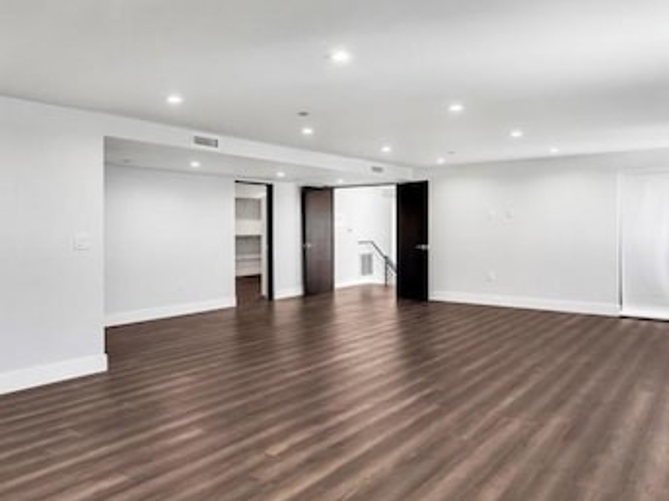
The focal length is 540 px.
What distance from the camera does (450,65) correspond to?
3.70 metres

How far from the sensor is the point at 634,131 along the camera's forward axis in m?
6.45

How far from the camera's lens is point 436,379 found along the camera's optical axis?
190 inches

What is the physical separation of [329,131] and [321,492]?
4282 millimetres

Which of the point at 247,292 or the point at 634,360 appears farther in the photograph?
the point at 247,292

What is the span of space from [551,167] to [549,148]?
1.16 metres

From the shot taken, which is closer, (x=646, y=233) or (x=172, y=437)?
(x=172, y=437)

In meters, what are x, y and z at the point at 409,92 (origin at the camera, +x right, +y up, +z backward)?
(0.60, 1.30, -4.44)

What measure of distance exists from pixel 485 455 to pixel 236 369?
103 inches

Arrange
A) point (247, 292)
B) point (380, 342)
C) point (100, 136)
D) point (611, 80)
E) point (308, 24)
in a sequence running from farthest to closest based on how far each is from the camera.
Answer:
1. point (247, 292)
2. point (380, 342)
3. point (100, 136)
4. point (611, 80)
5. point (308, 24)

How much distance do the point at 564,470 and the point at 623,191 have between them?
6441 mm

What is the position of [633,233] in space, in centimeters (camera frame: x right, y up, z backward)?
(441, 26, -826)

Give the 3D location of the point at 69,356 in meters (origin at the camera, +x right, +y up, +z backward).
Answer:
(-2.44, -0.97, -4.88)

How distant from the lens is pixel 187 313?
28.1 ft

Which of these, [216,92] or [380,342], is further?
[380,342]

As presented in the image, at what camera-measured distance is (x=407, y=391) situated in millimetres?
4468

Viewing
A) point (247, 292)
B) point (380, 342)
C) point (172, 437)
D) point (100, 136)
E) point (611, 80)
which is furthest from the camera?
point (247, 292)

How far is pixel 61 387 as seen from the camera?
4591 mm

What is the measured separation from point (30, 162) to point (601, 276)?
7844mm

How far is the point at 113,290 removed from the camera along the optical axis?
299 inches

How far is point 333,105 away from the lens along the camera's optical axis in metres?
4.88

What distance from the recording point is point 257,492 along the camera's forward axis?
2754 millimetres

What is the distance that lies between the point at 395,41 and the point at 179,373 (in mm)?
3502
